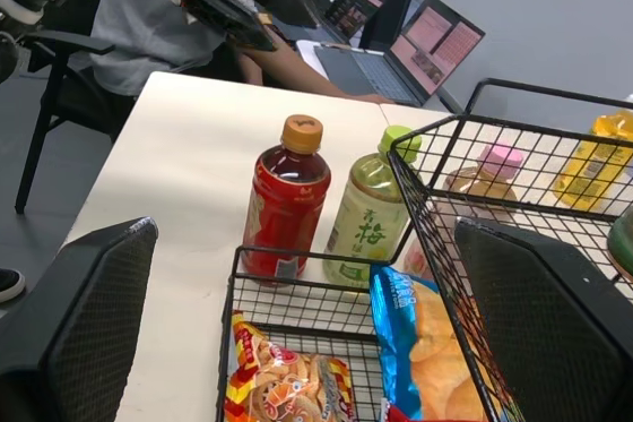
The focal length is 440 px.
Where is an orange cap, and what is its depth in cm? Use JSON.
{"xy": [303, 130], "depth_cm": 31.8}
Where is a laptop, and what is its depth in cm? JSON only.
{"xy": [436, 40], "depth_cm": 114.7}
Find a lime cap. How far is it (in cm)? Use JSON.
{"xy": [409, 148], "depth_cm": 26.4}
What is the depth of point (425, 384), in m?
0.256
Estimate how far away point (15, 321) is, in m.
0.061
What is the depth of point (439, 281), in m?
0.177
